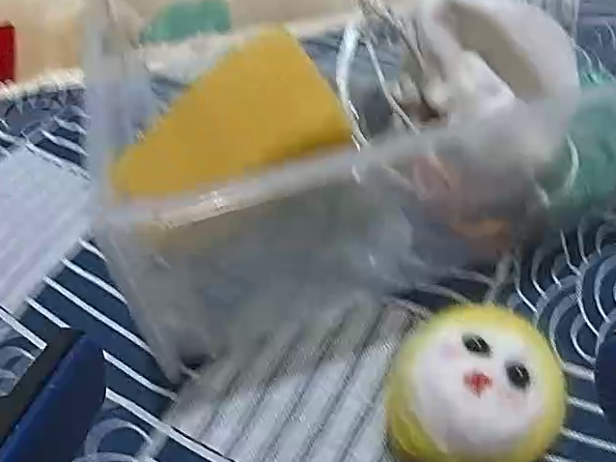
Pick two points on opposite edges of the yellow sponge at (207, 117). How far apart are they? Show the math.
Physical size ≈ 5.5 cm
Edges: (140, 137), (327, 82)
Size in pixels = √((327 − 140)² + (137 − 82)²) = 195 px
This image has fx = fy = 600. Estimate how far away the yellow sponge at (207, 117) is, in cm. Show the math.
Distance = focal length × physical size ÷ size in pixels = 600 × 5.5 ÷ 195 = 16.9 cm
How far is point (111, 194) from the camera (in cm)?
13.1
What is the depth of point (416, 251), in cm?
18.3
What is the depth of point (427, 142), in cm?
14.7
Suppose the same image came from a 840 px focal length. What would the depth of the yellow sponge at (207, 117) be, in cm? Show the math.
Distance = focal length × physical size ÷ size in pixels = 840 × 5.5 ÷ 195 = 23.7 cm
